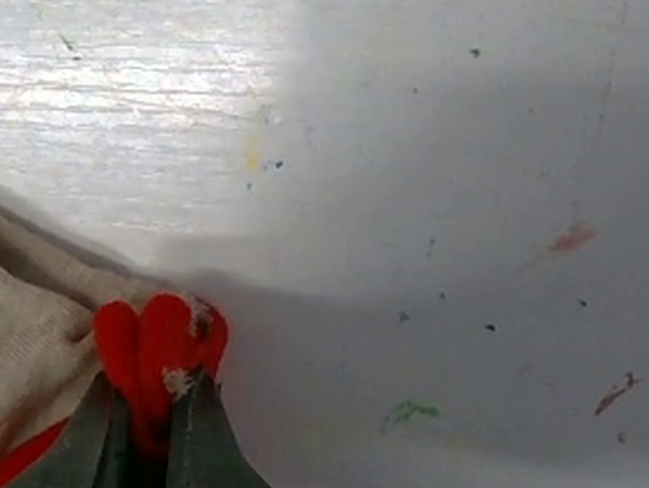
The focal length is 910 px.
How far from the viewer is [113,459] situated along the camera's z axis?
3.94 inches

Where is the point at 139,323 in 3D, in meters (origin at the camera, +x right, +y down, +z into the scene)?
(-0.029, 0.013, 0.141)

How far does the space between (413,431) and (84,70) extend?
80mm

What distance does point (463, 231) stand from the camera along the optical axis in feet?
0.45

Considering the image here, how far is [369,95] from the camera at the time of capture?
0.425 ft

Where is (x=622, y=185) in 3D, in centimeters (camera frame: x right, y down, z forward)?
(4.0, -0.8, 12.9)

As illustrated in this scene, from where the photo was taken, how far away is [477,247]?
0.450 ft

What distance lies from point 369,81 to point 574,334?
0.05m

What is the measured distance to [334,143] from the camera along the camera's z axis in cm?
13.3

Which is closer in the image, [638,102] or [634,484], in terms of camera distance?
[638,102]

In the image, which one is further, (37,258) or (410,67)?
(37,258)

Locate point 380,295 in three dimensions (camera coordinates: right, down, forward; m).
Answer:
(0.008, 0.008, 0.144)

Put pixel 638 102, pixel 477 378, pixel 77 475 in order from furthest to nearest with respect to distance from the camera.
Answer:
pixel 477 378 → pixel 638 102 → pixel 77 475

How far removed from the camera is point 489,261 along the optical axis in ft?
0.45

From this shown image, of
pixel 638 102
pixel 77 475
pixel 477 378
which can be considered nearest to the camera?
pixel 77 475

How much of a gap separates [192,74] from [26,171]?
0.03 meters

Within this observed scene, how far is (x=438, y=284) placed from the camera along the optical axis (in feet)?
0.46

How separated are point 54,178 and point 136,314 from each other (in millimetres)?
26

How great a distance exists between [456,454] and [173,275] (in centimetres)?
5.6

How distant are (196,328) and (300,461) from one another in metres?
0.03

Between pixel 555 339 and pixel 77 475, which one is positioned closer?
pixel 77 475

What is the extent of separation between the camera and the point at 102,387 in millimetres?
129

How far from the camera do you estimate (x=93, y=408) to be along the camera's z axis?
11.9 cm
